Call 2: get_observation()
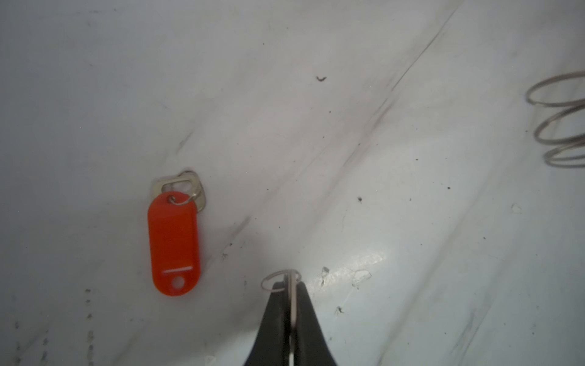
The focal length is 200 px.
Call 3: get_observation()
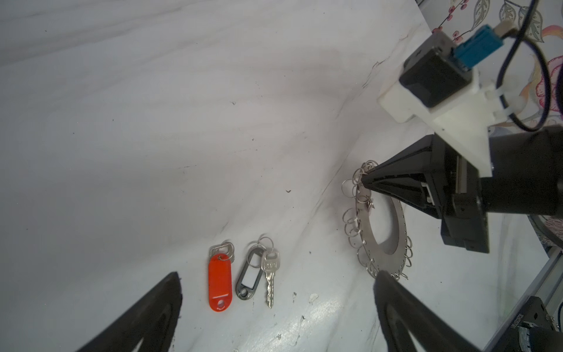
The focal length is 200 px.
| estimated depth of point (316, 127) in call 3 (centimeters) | 30.3 |
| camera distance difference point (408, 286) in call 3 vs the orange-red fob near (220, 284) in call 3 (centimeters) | 8.9 |
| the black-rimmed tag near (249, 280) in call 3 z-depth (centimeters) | 20.9 |
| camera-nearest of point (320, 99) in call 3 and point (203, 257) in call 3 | point (203, 257) in call 3 |
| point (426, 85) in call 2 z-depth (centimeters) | 14.6 |
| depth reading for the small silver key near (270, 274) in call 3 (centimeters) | 21.7 |
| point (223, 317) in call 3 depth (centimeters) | 19.2 |
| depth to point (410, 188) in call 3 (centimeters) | 21.2 |
